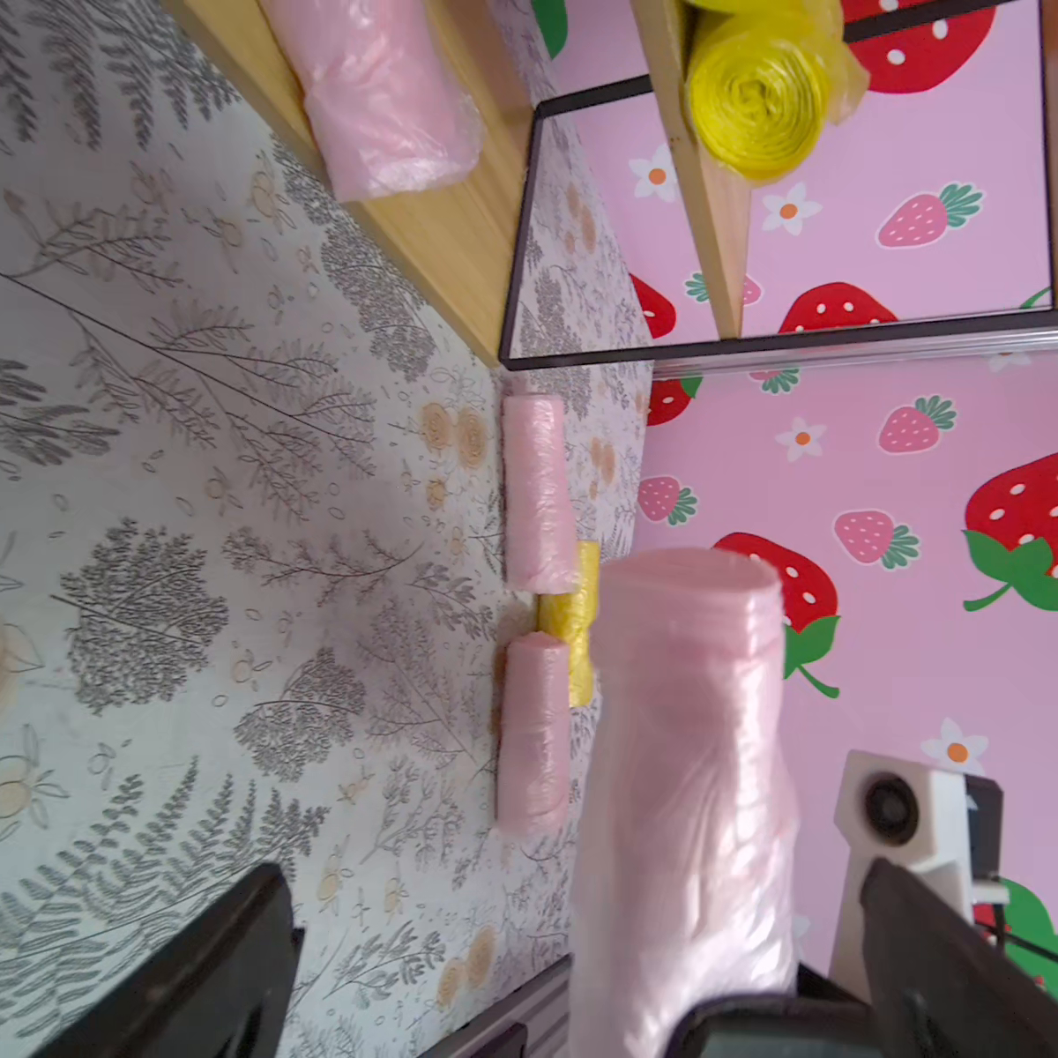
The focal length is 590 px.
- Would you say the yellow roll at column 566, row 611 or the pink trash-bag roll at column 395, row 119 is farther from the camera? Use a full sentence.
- Looking at the yellow roll at column 566, row 611 and the pink trash-bag roll at column 395, row 119, the one further back is the yellow roll.
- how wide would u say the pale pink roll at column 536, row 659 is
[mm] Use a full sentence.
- The pale pink roll at column 536, row 659 has a width of 52 mm.
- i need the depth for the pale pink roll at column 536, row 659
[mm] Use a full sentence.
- The photo places the pale pink roll at column 536, row 659 at a depth of 441 mm.
